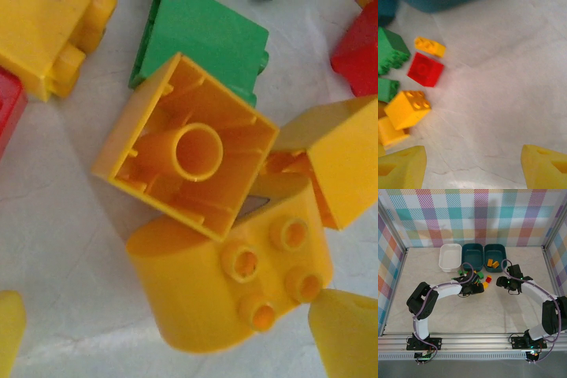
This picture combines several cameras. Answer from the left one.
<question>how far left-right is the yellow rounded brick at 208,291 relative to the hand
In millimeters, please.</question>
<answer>That's 11 mm to the right.</answer>
